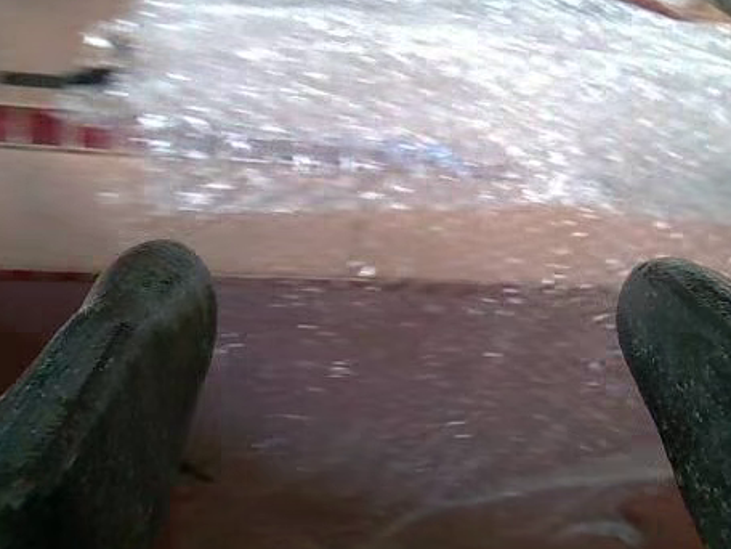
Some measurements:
[request] The surface at column 499, row 235: more than 22 cm from the lens or not? Return a boolean.
[reply] true
[request] Need depth of the surface at column 364, row 310 from the camera. Measure in cm.
[reply] 33.4
[request] Of the surface at column 448, row 101 and the surface at column 717, row 432, which is a longer way from the camera?
[reply] surface at column 448, row 101
[request] How much distance separates the camera from the surface at column 706, row 410? Measure in cm.
[reply] 7.7
[request] How far is the surface at column 364, row 310 to the surface at column 374, row 222? Measure in cm.
[reply] 7.1
[request] What's the depth to the surface at column 383, row 183? Measure in cm.
[reply] 26.6
[request] distance from camera to the surface at column 374, row 222? Measure in cm.
[reply] 27.7
